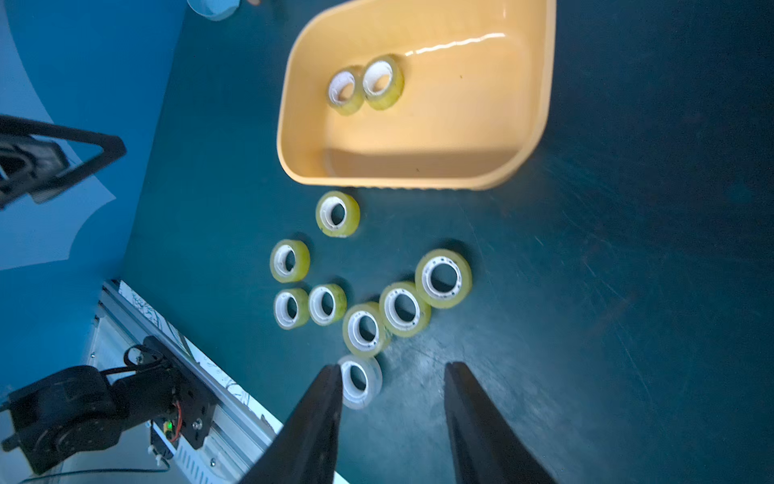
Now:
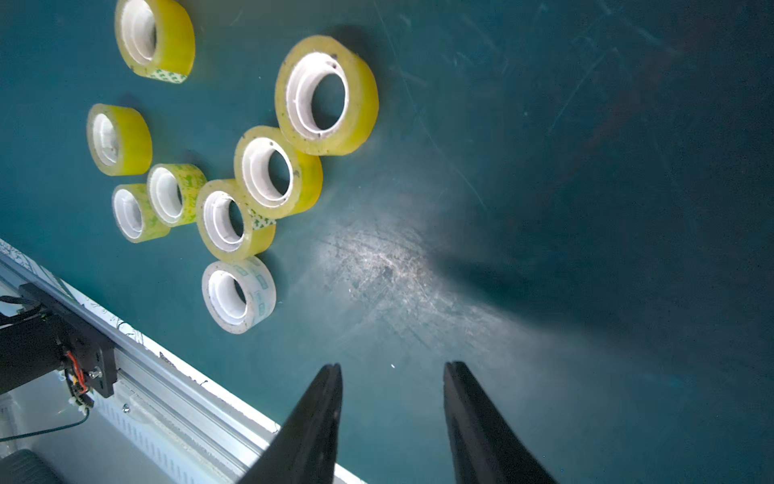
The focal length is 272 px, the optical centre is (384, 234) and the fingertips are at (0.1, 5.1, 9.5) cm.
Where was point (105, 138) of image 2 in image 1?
[280, 258]
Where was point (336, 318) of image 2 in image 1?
[426, 409]
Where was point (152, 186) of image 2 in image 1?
[313, 296]
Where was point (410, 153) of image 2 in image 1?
[488, 314]
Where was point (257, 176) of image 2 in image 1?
[391, 307]
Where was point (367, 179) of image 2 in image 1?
[459, 323]
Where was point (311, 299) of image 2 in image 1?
[409, 391]
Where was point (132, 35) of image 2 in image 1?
[324, 211]
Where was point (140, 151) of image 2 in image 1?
[303, 270]
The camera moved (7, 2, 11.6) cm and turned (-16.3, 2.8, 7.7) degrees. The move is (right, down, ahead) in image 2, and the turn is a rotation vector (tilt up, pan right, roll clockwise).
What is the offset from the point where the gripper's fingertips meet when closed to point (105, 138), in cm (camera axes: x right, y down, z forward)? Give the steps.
In image 1: (280, 258)
Lens distortion: small
With the camera's turn undone = (280, 258) rotated by (16.3, -2.8, -7.7) degrees = (262, 195)
Parallax in x = 262 - 105 = 157 px
Pixels from centre = 262 - 384 = -122 px
Depth = (focal length * move right - pixels from centre * move ahead) / parallax = (272 * 7 - (-122) * 11.6) / 157 = (1904 - (-1415.2)) / 157 = 3319.2 / 157 = 21.1 cm
Right of the camera ~ -21.9 cm
Down from the camera ~ -6.9 cm
Offset = (right, down, depth) - fingertips = (-21.9, -6.9, 21.1) - (0.1, 5.1, 9.5) = (-22.0, -12.0, 11.6) cm
Between the fingers? no
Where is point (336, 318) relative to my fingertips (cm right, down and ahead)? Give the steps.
In image 1: (426, 409)
Lens distortion: small
With the camera's turn undone = (426, 409) rotated by (16.3, -2.8, -7.7) degrees = (424, 309)
Parallax in x = 424 - 336 = 88 px
Pixels from centre = 424 - 384 = 40 px
Depth = (focal length * move right - pixels from centre * move ahead) / parallax = (272 * 7 - 40 * 11.6) / 88 = (1904 - 464) / 88 = 1440 / 88 = 16.4 cm
Right of the camera ~ -2.9 cm
Down from the camera ~ 4.7 cm
Offset = (right, down, depth) - fingertips = (-2.9, 4.7, 16.4) - (0.1, 5.1, 9.5) = (-3.0, -0.4, 6.9) cm
Between the fingers? no
